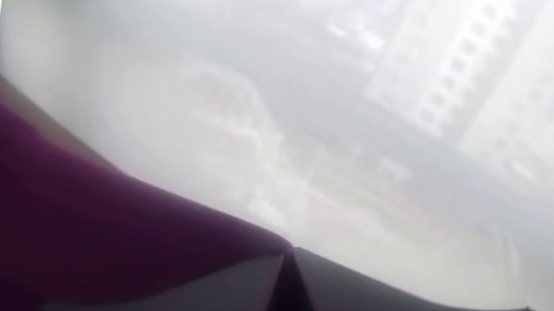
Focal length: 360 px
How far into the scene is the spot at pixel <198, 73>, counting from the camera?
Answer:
27.0in
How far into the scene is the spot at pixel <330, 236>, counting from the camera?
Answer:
28.8in
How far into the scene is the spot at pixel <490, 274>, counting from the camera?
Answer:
24.0in
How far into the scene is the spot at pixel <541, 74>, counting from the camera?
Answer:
16.7in
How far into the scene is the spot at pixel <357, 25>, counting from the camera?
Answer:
20.6in
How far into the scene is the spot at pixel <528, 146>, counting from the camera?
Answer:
18.9in
